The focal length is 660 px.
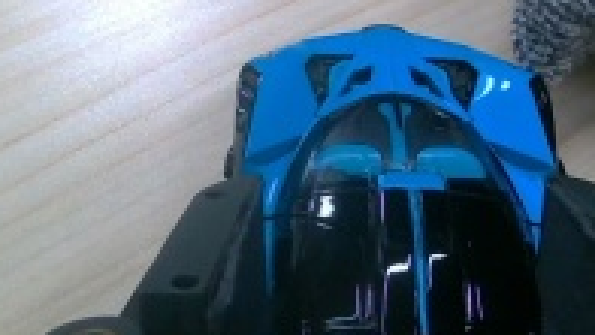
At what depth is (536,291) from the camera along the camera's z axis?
0.088m

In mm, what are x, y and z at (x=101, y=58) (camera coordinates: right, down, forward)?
(-51, -29, 177)

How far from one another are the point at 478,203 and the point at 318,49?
0.211 feet

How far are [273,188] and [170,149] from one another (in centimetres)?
6.1

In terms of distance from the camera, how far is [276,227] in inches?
3.84

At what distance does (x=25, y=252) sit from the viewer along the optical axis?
5.56 inches

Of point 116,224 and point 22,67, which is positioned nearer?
point 116,224

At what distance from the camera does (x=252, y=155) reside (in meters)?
0.112

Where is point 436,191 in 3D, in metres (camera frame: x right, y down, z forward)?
(0.020, 0.003, 0.093)

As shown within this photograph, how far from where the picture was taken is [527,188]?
105 millimetres

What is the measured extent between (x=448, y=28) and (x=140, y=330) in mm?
144

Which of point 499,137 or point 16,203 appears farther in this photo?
point 16,203

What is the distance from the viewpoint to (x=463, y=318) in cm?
8.2

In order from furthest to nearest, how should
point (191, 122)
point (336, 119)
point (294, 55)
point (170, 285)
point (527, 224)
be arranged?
point (191, 122), point (294, 55), point (336, 119), point (527, 224), point (170, 285)

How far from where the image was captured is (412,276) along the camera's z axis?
0.085m

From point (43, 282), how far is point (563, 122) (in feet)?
0.425

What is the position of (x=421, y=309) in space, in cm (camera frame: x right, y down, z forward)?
(1.6, 1.8, 8.3)

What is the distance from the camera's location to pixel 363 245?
0.089m

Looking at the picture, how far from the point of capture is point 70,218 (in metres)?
0.147

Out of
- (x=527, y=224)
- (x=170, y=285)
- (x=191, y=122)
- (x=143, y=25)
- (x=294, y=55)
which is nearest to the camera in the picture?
(x=170, y=285)

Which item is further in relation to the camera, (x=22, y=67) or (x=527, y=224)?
(x=22, y=67)

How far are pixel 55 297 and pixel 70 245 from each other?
1.2 cm
